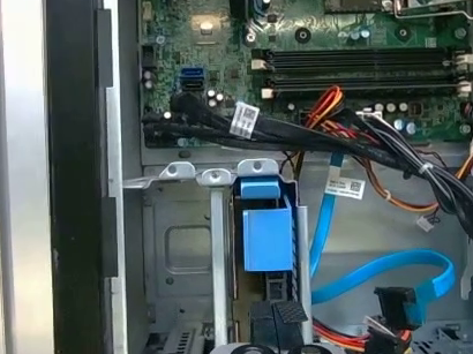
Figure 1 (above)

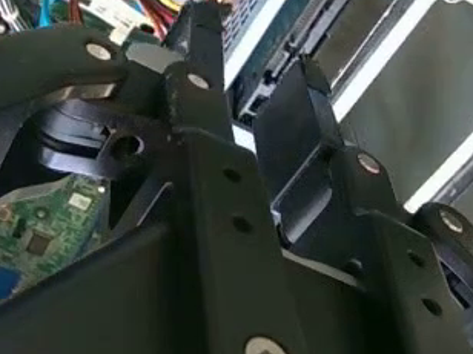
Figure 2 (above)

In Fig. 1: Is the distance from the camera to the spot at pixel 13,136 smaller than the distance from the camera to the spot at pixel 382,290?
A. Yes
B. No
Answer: B
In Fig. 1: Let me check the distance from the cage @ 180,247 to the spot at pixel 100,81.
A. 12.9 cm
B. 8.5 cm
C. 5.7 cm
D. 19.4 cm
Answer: D
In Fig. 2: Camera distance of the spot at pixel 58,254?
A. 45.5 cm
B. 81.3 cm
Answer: A
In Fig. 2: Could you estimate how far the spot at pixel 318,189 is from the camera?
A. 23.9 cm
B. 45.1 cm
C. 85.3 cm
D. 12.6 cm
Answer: D
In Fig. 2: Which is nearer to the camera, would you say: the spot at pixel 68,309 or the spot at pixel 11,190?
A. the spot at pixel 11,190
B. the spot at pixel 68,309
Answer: B
